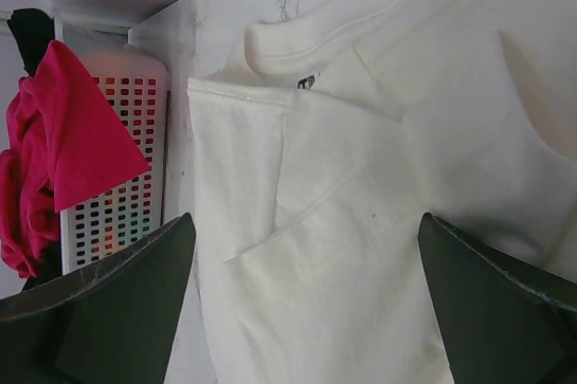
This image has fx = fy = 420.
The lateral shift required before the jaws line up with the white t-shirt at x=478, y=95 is 6 cm to the right.
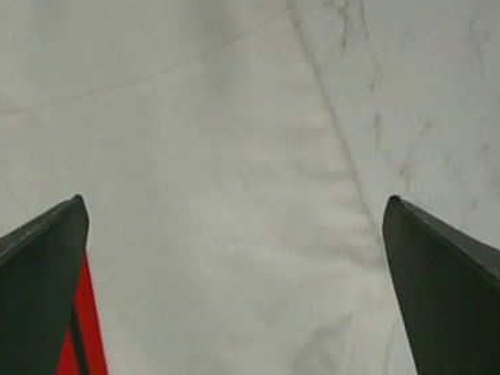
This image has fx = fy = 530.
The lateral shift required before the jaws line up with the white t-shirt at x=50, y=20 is 9 cm to the left.
